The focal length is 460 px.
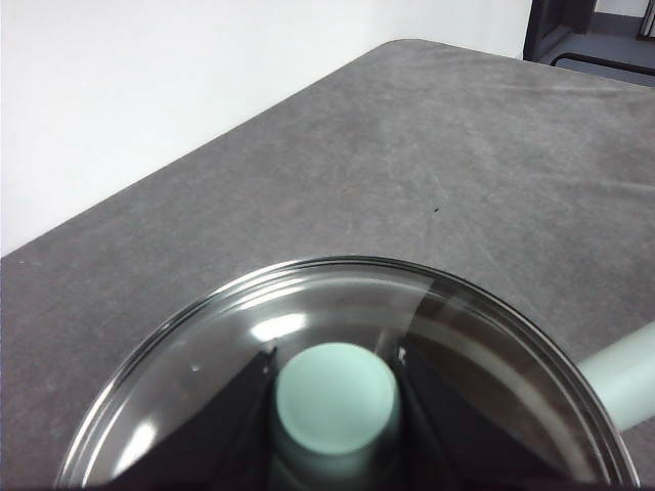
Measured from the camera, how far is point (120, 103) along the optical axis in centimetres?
45.8

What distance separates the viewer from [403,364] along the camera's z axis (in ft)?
0.341

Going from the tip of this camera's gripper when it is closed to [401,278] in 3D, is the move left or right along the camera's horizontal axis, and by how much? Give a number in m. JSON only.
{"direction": "right", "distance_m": 0.025}

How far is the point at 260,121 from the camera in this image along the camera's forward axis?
0.588 m

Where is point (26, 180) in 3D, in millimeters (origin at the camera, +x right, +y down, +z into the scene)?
(-277, -59, 419)

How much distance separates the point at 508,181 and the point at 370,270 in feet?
1.108

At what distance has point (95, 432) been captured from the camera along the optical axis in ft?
0.471

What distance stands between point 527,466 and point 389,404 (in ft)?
0.105

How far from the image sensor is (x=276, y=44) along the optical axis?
58.2 cm

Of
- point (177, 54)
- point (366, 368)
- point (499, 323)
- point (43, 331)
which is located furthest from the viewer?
point (177, 54)

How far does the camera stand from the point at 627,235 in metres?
0.401

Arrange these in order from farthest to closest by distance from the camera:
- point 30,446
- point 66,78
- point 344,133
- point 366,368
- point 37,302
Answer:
1. point 344,133
2. point 66,78
3. point 37,302
4. point 30,446
5. point 366,368

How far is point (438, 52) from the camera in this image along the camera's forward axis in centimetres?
71.2

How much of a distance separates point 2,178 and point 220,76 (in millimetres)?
246

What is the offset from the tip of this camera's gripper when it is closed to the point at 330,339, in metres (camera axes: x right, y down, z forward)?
(-0.003, 0.006, 0.052)

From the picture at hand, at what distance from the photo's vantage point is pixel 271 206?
46.0 cm

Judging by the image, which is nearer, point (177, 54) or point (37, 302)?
point (37, 302)

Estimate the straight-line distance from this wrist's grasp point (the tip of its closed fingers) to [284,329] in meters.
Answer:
0.059

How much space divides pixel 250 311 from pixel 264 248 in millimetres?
242

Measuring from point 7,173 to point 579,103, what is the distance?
2.023ft

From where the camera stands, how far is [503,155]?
1.644ft

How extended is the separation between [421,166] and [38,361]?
385 mm

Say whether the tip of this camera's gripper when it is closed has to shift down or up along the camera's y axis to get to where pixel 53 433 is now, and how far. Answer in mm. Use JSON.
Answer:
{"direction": "down", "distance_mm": 90}

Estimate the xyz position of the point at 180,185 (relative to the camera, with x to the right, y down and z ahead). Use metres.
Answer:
(-0.164, -0.064, 0.494)

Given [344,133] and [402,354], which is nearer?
[402,354]

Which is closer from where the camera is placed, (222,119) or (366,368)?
(366,368)

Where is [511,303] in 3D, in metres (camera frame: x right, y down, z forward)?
(0.134, 0.044, 0.356)
